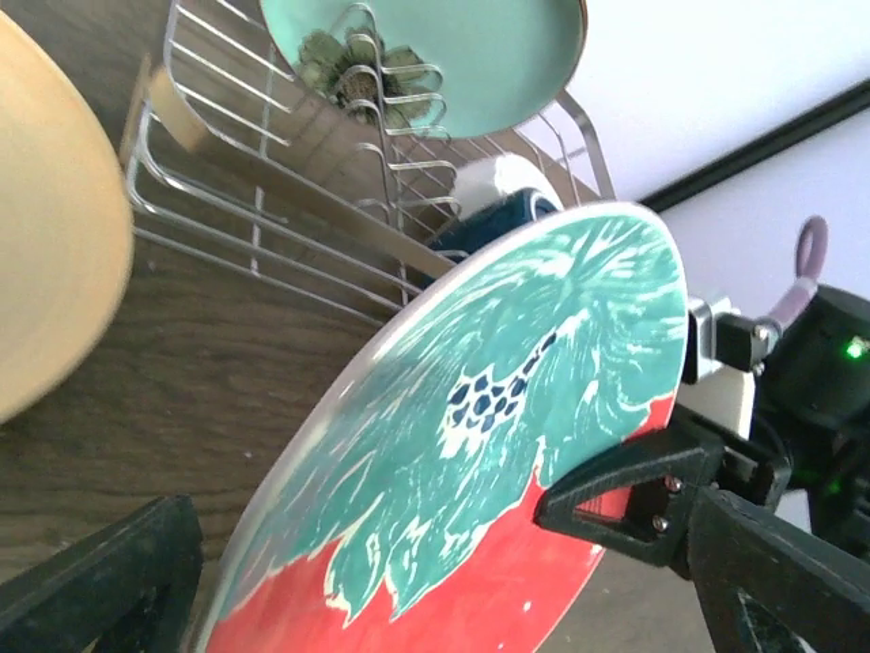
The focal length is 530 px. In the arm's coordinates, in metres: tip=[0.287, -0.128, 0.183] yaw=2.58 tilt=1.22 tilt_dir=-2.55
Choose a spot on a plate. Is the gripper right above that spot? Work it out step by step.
Plate: at (68, 218)
Spot straight below the gripper: (299, 560)
Error right in the image ≈ -0.066 m
Error up in the image ≈ 0.127 m
Image right, in the arm's axes = (cos(yaw), sin(yaw)) = (cos(2.58), sin(2.58)) = (-0.846, 0.533)
Image up, in the arm's axes = (-sin(yaw), cos(yaw)) = (-0.533, -0.846)
Move = error right × image right + error up × image up = -0.066 × (-0.846, 0.533) + 0.127 × (-0.533, -0.846) = (-0.012, -0.143) m
New position = tip + move = (0.287, -0.128) + (-0.012, -0.143) = (0.275, -0.271) m
Distance to move = √((-0.012)² + (-0.143)²) = 0.144 m
Lined up (within 0.02 m)? 0.144 ≥ 0.02, so no
